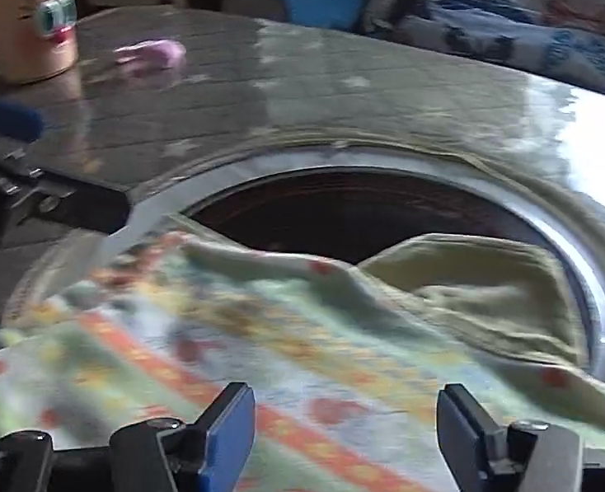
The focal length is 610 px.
Order the garment at (x=312, y=387) and the surface at (x=520, y=299) by distance to the camera: which is closest?
Answer:
garment at (x=312, y=387)
Tell me the distance between the camera and the surface at (x=364, y=133). Give it in cm.
Answer:
42
Taking depth into account, what's the distance between the garment at (x=312, y=387) and the surface at (x=591, y=428)? Give it in cm.
Answer:
10
